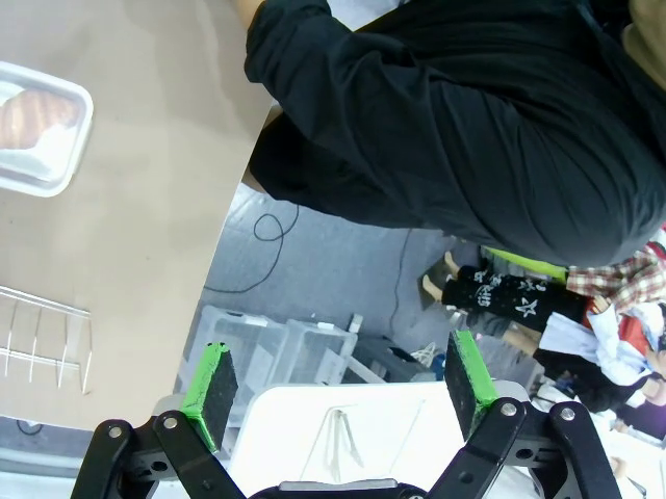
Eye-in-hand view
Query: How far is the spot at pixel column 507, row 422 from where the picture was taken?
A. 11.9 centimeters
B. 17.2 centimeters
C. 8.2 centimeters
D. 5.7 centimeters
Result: C.
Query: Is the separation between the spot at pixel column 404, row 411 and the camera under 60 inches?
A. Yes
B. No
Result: A.
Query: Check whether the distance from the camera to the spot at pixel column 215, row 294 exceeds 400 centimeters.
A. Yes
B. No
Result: B.
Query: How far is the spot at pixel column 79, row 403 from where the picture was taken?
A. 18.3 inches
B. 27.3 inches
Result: A.
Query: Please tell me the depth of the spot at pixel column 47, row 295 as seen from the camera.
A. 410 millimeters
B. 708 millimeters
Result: A.
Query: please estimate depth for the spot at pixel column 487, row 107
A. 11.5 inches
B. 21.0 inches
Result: A.
